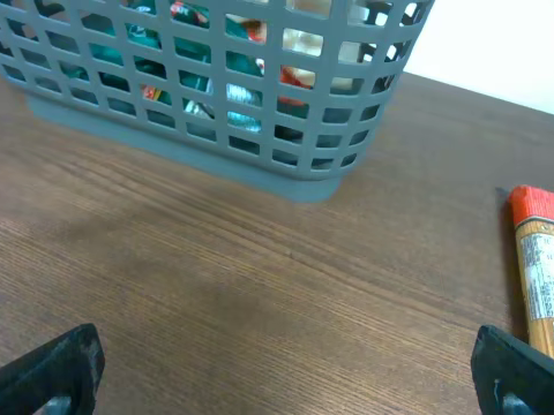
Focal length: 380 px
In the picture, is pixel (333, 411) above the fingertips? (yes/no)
no

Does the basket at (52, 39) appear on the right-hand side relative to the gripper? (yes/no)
no

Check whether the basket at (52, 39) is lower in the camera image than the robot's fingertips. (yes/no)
no

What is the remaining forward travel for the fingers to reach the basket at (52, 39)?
9.4 inches

